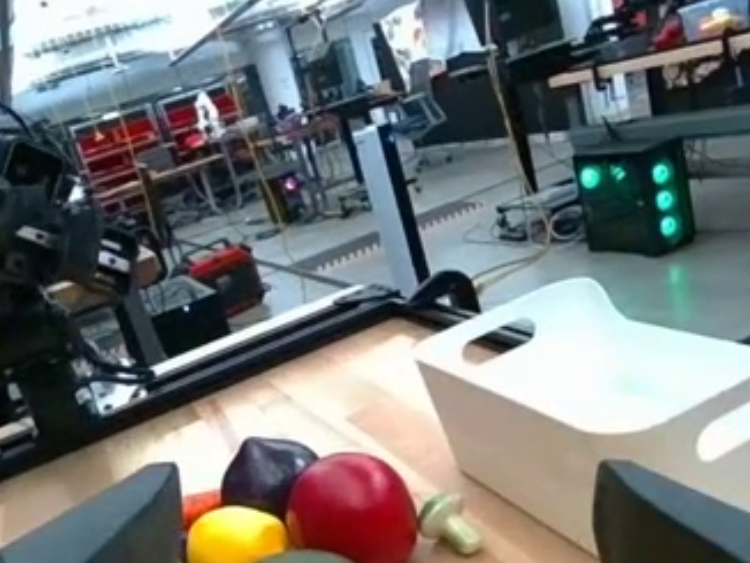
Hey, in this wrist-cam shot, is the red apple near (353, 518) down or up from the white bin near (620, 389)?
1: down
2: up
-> 1
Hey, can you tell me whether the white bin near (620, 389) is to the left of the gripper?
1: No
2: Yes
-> 1
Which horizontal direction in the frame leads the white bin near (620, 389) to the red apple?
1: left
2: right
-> 1
